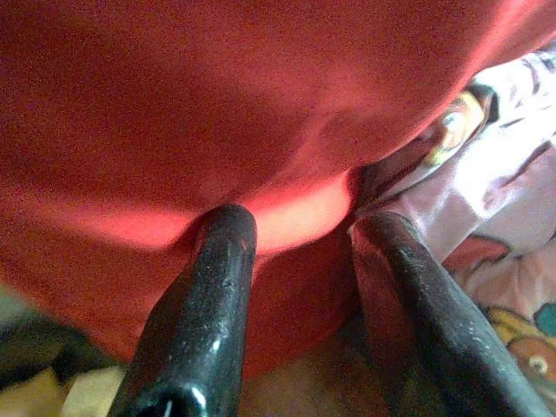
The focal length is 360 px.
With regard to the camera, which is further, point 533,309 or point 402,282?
point 533,309

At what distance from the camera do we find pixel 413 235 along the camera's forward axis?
0.082m

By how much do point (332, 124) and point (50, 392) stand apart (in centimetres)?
52.6

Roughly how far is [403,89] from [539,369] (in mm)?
310

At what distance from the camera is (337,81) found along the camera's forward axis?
68 millimetres

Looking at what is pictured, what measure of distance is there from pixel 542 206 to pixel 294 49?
0.985ft

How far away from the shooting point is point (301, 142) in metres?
0.079

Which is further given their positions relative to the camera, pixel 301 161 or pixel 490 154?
pixel 490 154

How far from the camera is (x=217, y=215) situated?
86 mm

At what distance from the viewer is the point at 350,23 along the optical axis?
0.211 feet

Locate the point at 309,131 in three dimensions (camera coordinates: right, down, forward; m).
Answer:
(0.007, -0.017, 0.077)

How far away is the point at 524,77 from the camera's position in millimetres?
281

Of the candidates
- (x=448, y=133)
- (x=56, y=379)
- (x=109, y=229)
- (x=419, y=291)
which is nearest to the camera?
(x=419, y=291)

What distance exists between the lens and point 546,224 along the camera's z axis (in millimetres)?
277

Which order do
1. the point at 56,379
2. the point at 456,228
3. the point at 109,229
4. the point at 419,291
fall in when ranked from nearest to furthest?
the point at 419,291, the point at 109,229, the point at 456,228, the point at 56,379

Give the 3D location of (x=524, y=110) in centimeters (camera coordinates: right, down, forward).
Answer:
(20.5, -8.2, 28.5)

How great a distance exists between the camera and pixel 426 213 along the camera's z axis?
0.894 feet

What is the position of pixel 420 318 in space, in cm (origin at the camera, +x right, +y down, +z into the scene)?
(2.5, 1.9, 6.1)

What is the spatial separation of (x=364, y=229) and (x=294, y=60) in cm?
5.0

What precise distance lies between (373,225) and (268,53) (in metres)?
0.053

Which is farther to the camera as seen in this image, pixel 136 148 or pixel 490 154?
pixel 490 154

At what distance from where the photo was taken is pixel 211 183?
0.090 m

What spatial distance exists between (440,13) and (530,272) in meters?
0.290
